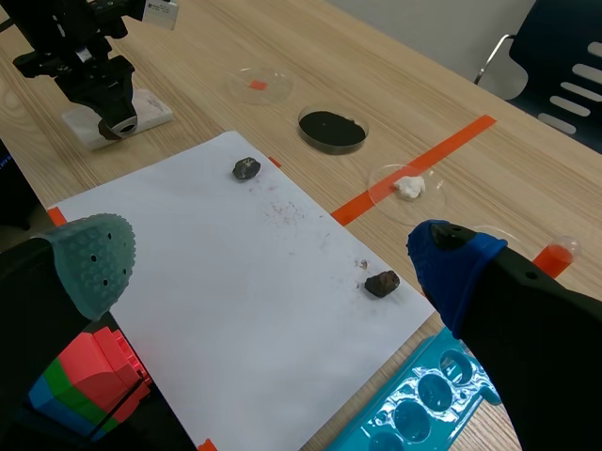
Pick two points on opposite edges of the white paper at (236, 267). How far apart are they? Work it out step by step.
Real span ≈ 20.8 cm
Endpoints: (143, 361), (308, 196)
Apparent span = √((308 - 143)² + (361 - 196)²) = 233 px
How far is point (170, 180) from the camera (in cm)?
36.9
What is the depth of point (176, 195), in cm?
35.8
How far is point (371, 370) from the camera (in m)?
0.276
